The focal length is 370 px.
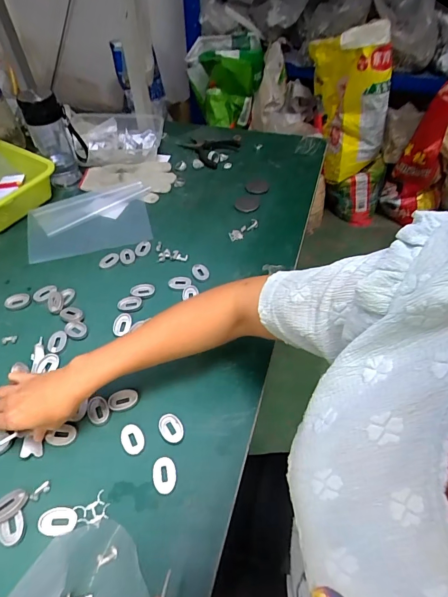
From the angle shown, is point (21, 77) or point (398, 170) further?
point (398, 170)

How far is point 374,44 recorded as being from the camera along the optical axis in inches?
55.62

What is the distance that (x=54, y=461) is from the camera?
1.460 ft

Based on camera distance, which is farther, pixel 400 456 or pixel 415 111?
pixel 415 111

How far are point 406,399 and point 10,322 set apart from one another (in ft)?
1.855

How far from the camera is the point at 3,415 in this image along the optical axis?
16.26 inches

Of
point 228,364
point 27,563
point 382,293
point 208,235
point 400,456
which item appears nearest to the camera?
point 400,456

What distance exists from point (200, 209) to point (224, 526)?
0.559 meters

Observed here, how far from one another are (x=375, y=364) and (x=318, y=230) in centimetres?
161.3

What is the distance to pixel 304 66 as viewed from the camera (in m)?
1.731

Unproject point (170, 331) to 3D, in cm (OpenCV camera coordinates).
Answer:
(-6.1, 3.8, 42.5)

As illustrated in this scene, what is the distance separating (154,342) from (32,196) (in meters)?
0.518

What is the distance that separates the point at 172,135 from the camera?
0.944 meters

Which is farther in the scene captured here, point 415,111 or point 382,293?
point 415,111

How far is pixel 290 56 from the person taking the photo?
67.51 inches

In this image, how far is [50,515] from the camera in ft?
1.327

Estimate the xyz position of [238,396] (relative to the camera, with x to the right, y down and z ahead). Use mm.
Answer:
(19, 130, 496)

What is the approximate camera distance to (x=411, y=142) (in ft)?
5.254

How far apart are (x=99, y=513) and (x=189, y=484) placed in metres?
0.101

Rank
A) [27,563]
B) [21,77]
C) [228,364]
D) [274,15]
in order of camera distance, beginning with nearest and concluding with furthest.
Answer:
1. [27,563]
2. [228,364]
3. [21,77]
4. [274,15]

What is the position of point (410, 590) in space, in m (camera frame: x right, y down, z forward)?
(0.102, 0.160, 0.204)

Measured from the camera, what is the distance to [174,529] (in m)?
0.399

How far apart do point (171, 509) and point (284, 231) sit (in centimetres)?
48.9
